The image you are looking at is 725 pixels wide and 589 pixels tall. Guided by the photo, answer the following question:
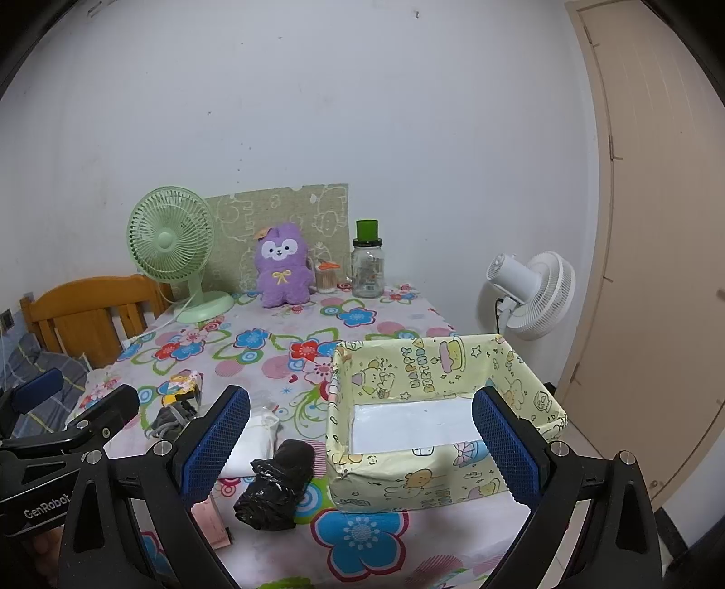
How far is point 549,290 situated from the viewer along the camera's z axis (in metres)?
0.653

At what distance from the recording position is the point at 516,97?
644 millimetres

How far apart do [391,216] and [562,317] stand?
571mm

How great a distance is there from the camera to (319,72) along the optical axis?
565mm

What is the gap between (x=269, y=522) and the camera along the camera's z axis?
17.8 cm

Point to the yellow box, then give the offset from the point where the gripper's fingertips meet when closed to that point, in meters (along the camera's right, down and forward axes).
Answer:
(447, 408), offset (0.107, 0.085, 0.193)

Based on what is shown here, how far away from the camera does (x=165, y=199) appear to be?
0.448m

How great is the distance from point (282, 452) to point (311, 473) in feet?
0.118

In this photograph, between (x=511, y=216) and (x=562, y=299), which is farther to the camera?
(x=511, y=216)

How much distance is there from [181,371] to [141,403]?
0.332ft

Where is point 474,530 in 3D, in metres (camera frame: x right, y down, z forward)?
(0.103, 0.199, 0.178)

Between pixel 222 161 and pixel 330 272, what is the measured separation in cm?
44.7

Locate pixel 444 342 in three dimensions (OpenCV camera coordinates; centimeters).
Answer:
(9.6, 3.7, 30.7)

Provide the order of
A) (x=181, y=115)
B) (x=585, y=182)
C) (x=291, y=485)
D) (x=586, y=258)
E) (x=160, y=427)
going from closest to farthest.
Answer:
(x=291, y=485) < (x=160, y=427) < (x=181, y=115) < (x=585, y=182) < (x=586, y=258)

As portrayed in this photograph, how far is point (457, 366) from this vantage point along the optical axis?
0.315 m

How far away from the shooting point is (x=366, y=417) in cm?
31.6

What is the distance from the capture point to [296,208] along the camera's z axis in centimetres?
72.1

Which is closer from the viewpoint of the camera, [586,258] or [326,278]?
[326,278]
